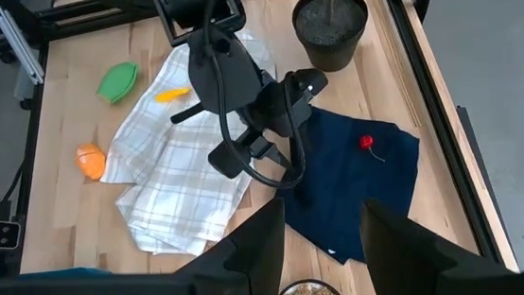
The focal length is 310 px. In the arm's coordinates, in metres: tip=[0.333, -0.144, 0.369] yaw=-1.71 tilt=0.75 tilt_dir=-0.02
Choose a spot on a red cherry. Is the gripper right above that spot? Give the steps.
Red cherry: at (365, 142)
Going straight down, the gripper lands at: (332, 262)
Gap right in the image ≈ 0.062 m
Gap up in the image ≈ 0.183 m
Image right, in the arm's axes = (cos(yaw), sin(yaw)) = (cos(-1.71), sin(-1.71)) = (-0.139, -0.990)
Image up, in the arm's axes = (-sin(yaw), cos(yaw)) = (0.990, -0.139)
Move = gap right × image right + gap up × image up = 0.062 × (-0.139, -0.990) + 0.183 × (0.990, -0.139) = (0.173, -0.087) m
New position = tip + move = (0.333, -0.144) + (0.173, -0.087) = (0.506, -0.231) m
Length of the move = √(0.173² + (-0.087)²) = 0.194 m
Lined up (within 0.02 m)? 0.194 ≥ 0.02, so no
